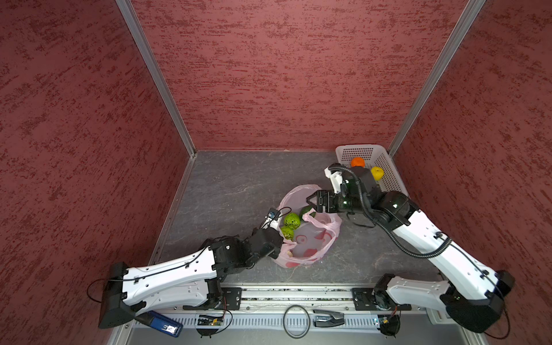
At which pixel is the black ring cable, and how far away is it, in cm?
(297, 305), 74.7 cm
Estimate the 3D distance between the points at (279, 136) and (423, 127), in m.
0.724
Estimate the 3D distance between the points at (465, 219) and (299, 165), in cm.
73.9
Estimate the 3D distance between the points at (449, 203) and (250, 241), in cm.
82.2
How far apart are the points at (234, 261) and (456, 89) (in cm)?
101.0
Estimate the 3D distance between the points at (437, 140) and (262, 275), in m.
0.940
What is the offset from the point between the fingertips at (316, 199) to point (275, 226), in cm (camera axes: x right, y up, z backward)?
-13.8, -7.7, 5.5
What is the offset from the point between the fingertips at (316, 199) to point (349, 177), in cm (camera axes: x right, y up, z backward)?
4.8, 7.7, 18.9
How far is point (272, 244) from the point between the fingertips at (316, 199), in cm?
24.3
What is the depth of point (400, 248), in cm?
42.3
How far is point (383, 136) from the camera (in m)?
1.195
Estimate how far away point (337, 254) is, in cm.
86.4
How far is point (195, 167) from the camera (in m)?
1.161
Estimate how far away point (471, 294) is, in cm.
41.3
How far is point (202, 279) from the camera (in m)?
0.640
